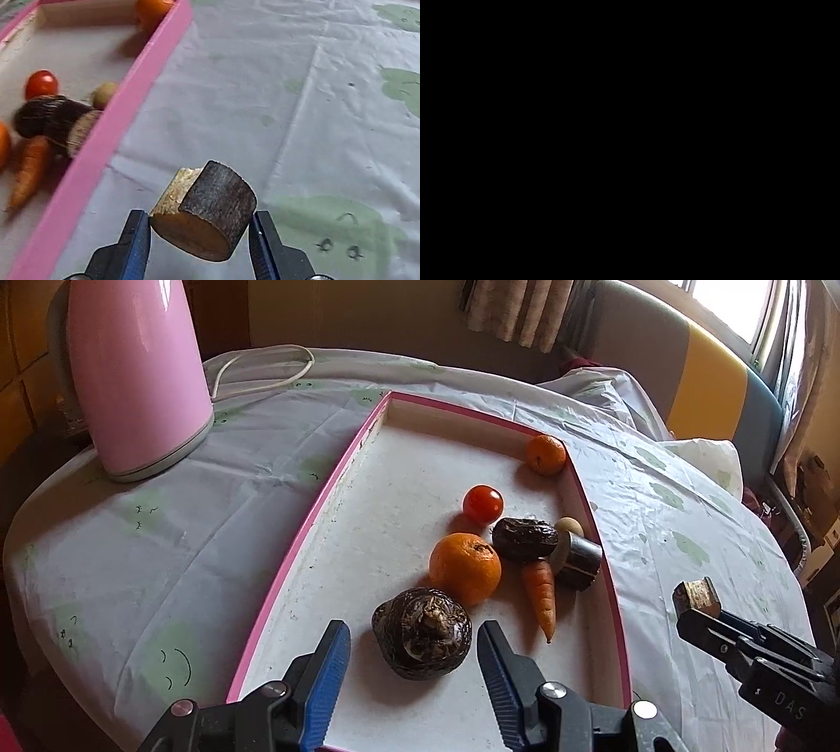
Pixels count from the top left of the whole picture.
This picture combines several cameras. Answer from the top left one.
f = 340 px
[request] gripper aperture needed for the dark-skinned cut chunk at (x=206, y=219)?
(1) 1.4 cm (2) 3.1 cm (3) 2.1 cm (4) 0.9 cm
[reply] (2) 3.1 cm
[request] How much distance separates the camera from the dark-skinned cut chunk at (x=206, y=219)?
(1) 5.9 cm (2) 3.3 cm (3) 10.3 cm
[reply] (3) 10.3 cm
